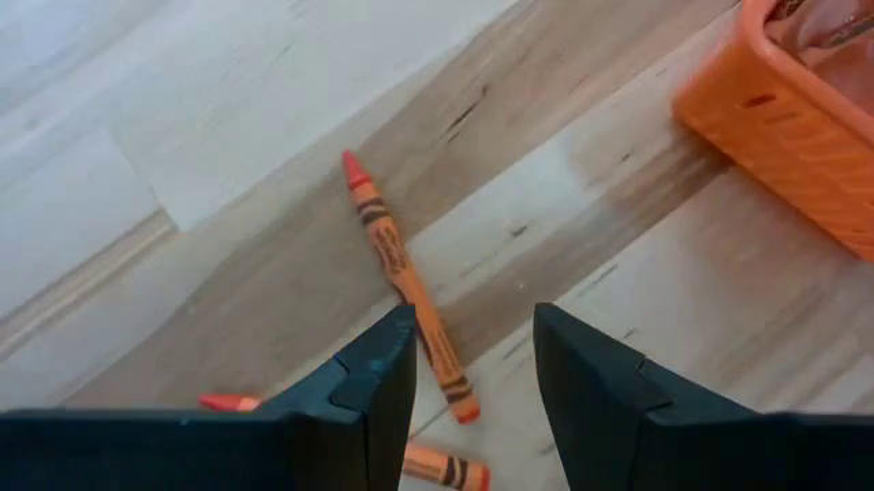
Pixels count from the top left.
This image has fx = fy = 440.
In the picture, is the orange basket at (772,115) further left or further right than the red-orange crayon at (374,213)?
=> right
Looking at this image, if the gripper moves 3 centimetres forward, will the fingertips travel beyond the orange basket at (772,115)? Write 1 for yes and 0 for no.
=> 1
To head to the red-orange crayon at (374,213), should the orange basket at (772,115) move down or up in the image?
=> down
